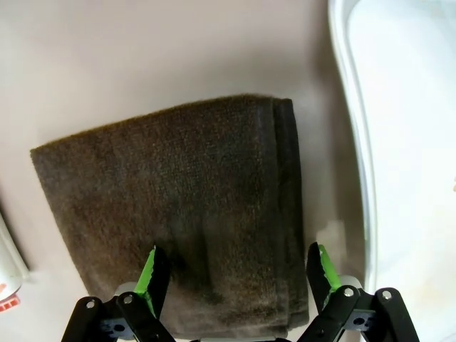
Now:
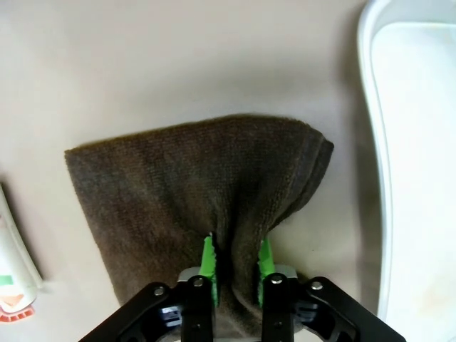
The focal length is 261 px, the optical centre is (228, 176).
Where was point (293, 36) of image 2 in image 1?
[266, 25]
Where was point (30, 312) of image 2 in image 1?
[16, 302]
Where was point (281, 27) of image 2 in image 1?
[254, 16]
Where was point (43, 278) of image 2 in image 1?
[29, 269]
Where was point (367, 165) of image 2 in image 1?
[347, 164]
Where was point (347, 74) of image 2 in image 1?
[326, 65]
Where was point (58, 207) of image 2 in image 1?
[39, 200]
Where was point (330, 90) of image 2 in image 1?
[306, 82]
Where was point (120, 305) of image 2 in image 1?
hidden
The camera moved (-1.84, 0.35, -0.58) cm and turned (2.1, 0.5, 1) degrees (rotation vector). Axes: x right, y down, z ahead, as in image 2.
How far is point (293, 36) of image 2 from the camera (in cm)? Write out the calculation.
In image 1: (266, 25)
Lens distortion: too large to triangulate
Estimated depth ≈ 12.8 cm
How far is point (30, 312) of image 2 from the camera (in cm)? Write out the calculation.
In image 1: (16, 302)
Lens distortion: too large to triangulate
Estimated depth ≈ 16.5 cm
